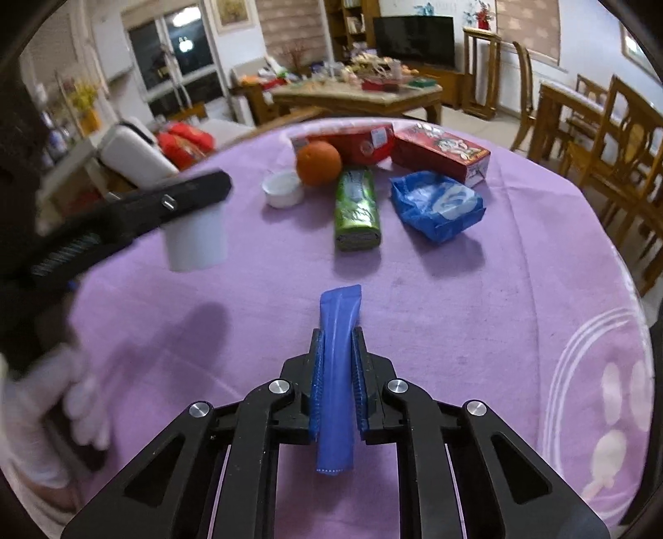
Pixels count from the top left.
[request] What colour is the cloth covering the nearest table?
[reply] Light purple
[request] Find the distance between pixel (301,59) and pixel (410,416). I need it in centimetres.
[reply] Roughly 435.3cm.
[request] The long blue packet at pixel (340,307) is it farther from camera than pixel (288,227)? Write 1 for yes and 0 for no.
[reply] 0
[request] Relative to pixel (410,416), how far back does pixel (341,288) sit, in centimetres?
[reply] Depth difference is 8.5cm.
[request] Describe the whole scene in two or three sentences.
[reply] A black gripper holds a slim, long packet over a table covered with a cloth, where a fruit, some packages and a small tub sit towards the far side. At the left, a gloved hand is next to another dark gripper, with a white cup close to its tip. Behind is a bright room with wooden tables and chairs, a television and windows.
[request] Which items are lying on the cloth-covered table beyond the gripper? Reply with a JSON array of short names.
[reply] ["orange fruit", "small white tub", "green packet", "crumpled blue packet", "red box", "red package with a barcode"]
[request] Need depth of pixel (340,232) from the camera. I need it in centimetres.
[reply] Maybe 16.8cm.
